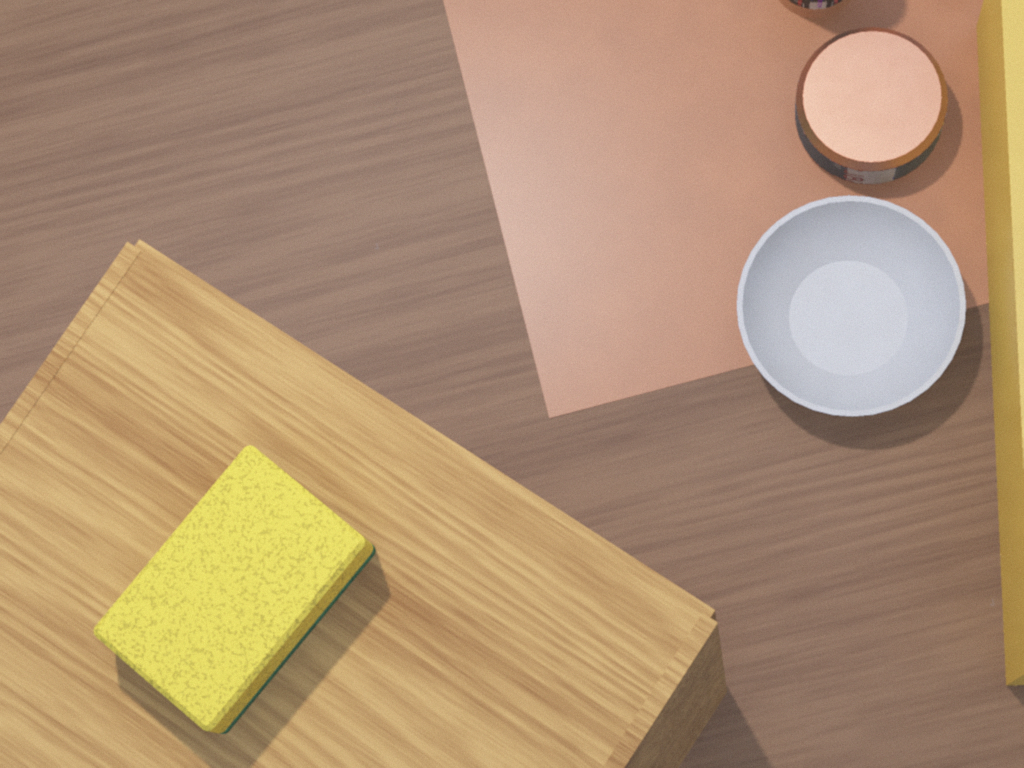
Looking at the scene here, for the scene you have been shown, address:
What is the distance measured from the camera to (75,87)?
135.9cm

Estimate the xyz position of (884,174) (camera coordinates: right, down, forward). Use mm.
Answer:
(210, -118, 1274)

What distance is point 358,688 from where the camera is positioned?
34.11 inches

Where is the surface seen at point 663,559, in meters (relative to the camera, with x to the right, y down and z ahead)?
(0.085, 0.098, 1.266)

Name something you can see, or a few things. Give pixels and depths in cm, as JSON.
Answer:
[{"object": "can", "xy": [870, 105], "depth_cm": 126.9}]

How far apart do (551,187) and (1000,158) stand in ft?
0.860

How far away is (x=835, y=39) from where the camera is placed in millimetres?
1281

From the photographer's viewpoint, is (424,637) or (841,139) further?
(841,139)

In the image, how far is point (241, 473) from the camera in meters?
0.858

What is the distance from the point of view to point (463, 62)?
1336 millimetres

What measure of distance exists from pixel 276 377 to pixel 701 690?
0.849 feet

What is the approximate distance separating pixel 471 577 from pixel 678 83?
527 mm

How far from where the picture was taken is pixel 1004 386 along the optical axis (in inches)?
47.63

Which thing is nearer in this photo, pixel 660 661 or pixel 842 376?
pixel 660 661

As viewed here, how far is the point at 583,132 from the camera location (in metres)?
1.320

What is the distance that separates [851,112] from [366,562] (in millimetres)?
518

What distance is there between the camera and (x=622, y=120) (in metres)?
1.319
